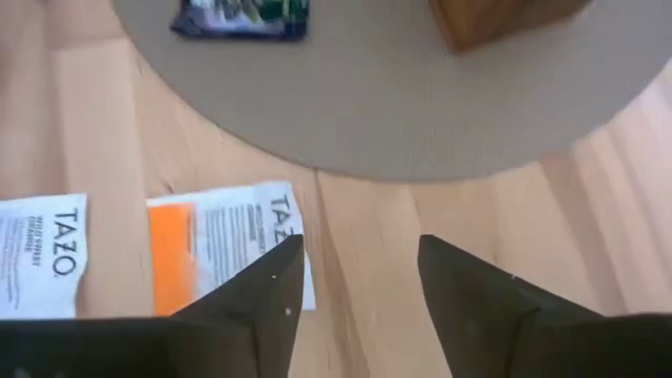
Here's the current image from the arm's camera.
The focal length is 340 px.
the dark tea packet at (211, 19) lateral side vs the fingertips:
left
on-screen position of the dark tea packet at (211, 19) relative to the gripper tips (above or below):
above
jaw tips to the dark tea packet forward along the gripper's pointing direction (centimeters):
11.7
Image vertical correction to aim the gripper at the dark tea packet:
up
